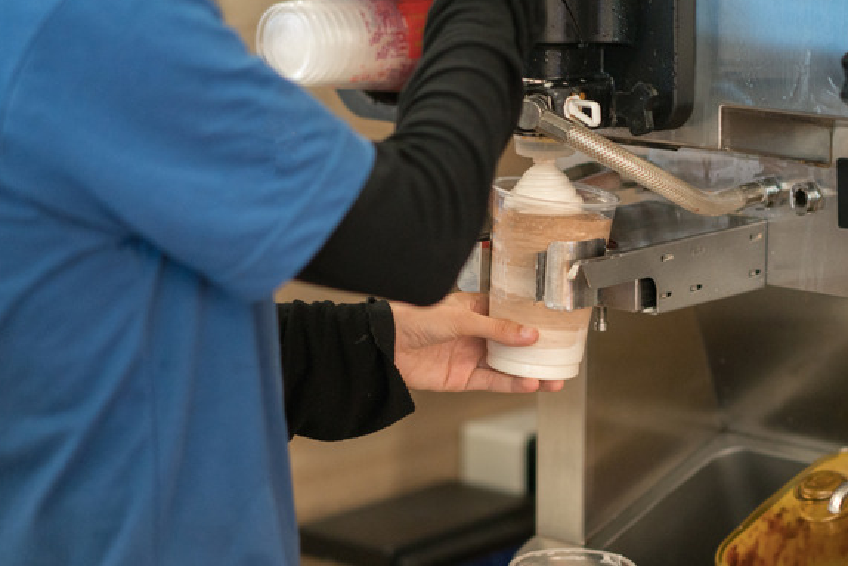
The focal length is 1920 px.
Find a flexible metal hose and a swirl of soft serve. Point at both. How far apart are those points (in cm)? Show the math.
Flexible metal hose: pixel (653, 172), depth: about 145.0 cm
Swirl of soft serve: pixel (544, 191), depth: about 148.5 cm
Difference in the image plane: about 8.4 cm
Depth difference = 148.5 - 145.0 = 3.5 cm
Distance = sqrt(difference in the image plane^2 + depth difference^2) = sqrt(8.4^2 + 3.5^2) = 9.1 cm
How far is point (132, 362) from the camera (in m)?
1.245
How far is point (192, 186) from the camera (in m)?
1.183
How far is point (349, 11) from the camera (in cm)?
152.3
